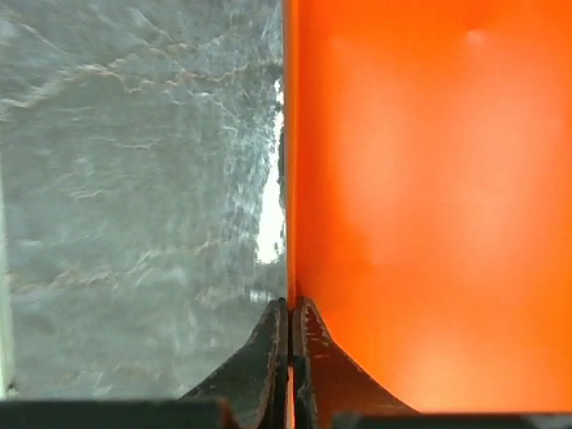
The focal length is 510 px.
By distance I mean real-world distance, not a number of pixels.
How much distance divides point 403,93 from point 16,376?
0.210m

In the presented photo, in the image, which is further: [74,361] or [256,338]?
[74,361]

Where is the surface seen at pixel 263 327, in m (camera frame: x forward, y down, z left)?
(0.112, 0.025, 0.005)

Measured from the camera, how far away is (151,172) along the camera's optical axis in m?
0.184

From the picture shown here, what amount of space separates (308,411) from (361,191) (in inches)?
4.05

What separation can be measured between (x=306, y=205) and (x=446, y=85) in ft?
0.184

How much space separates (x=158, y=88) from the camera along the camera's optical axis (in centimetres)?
17.2

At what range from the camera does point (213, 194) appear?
0.184m

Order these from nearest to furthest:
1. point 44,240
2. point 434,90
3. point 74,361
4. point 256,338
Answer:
1. point 256,338
2. point 434,90
3. point 44,240
4. point 74,361

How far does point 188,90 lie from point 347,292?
0.086 meters

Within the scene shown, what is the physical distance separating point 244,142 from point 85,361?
0.126m

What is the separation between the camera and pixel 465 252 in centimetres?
17.3

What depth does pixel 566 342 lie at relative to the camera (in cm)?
18.7

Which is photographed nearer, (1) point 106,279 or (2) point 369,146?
(2) point 369,146

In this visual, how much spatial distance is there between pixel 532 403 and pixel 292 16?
17.1 cm

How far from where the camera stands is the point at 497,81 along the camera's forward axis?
6.10 inches

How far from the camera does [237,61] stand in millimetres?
165

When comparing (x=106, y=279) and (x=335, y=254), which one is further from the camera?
(x=106, y=279)

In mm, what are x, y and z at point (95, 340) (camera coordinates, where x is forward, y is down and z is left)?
(218, 55, 82)

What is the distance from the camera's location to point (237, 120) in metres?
0.173

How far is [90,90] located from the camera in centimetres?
17.5

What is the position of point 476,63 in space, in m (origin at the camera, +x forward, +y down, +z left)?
(0.153, -0.045, -0.057)

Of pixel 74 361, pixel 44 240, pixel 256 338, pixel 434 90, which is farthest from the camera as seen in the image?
pixel 74 361
